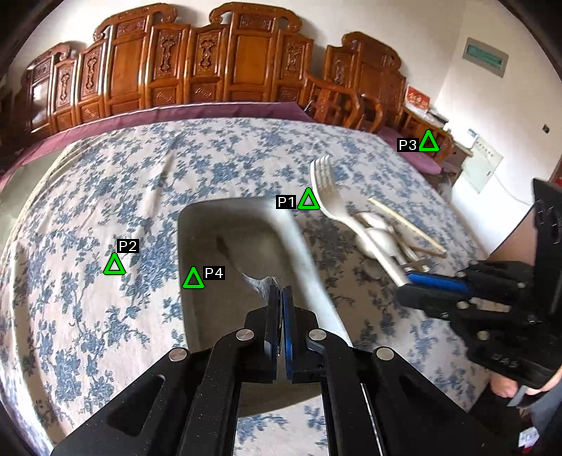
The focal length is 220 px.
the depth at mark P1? 13.8 inches
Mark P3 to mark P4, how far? 62.2 inches
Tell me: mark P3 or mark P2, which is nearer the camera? mark P2
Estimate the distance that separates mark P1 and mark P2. 12.0 inches
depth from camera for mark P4 8.8 inches
